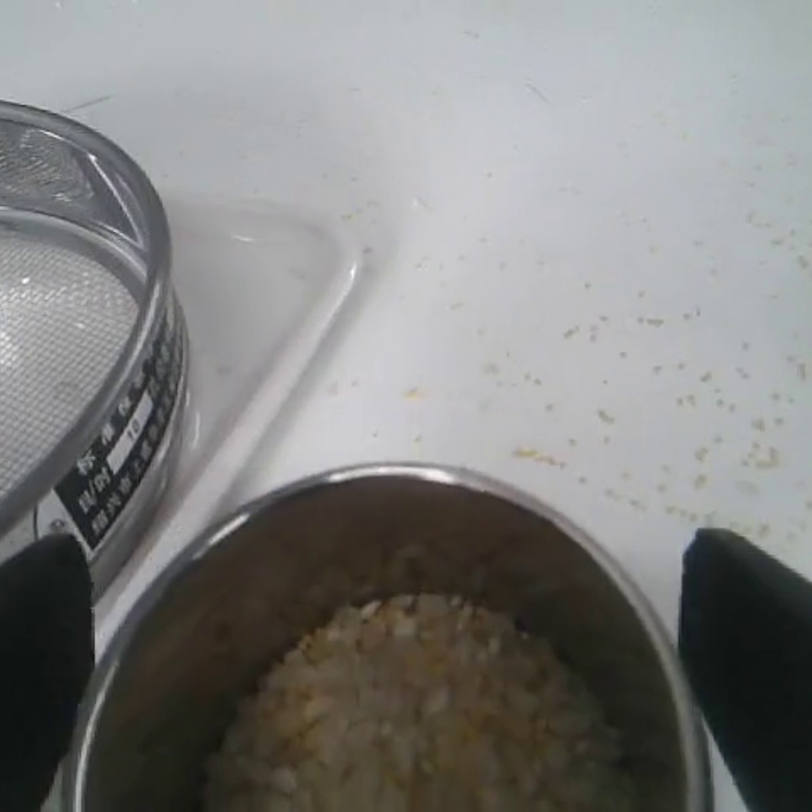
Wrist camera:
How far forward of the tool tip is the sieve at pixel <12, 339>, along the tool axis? 140 mm
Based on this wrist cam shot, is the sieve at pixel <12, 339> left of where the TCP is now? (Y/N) Y
